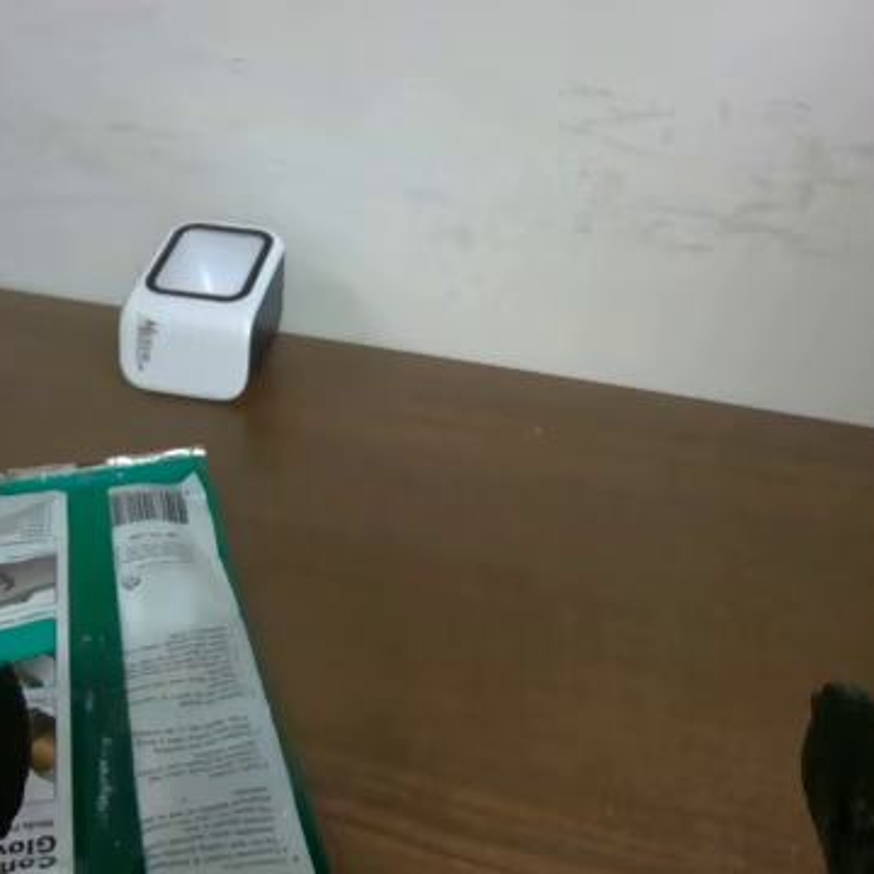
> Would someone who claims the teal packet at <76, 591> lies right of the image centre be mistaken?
Yes
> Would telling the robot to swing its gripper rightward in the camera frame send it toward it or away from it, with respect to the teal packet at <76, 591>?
Away from it
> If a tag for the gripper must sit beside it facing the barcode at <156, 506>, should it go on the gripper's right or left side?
Left
